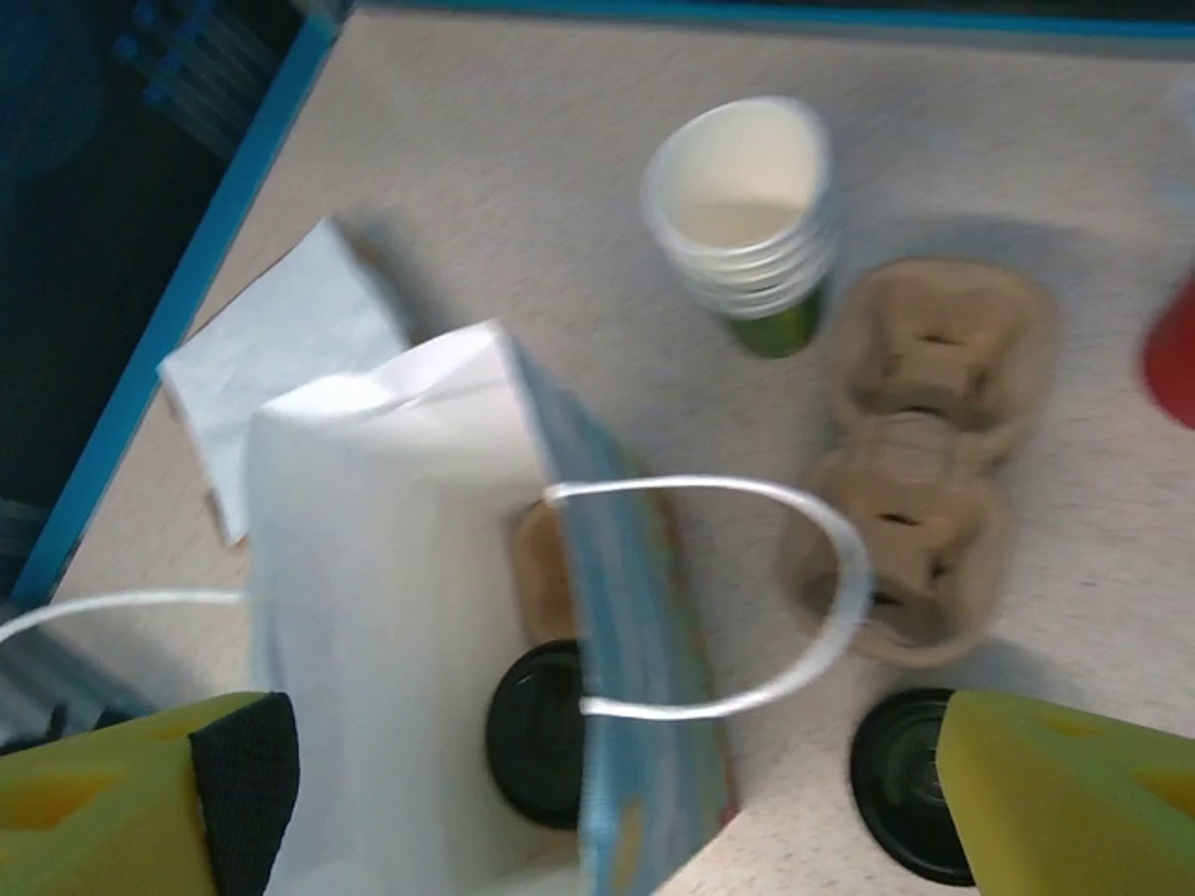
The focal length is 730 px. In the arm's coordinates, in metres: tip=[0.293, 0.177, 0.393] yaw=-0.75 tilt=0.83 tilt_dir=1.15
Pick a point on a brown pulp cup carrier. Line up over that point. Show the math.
Brown pulp cup carrier: at (943, 340)
Where the gripper would land: (820, 697)
Error right in the image ≈ 0.091 m
Error up in the image ≈ 0.197 m
Image right, in the arm's axes = (cos(yaw), sin(yaw)) = (cos(-0.75), sin(-0.75)) = (0.732, -0.682)
Image up, in the arm's axes = (-sin(yaw), cos(yaw)) = (0.682, 0.732)
Move = error right × image right + error up × image up = 0.091 × (0.732, -0.682) + 0.197 × (0.682, 0.732) = (0.201, 0.082) m
Target = tip + move = (0.293, 0.177) + (0.201, 0.082) = (0.494, 0.259) m
Length of the move = √(0.201² + 0.082²) = 0.217 m
Lined up to begin with (within 0.02 m)? 0.217 ≥ 0.02, so no
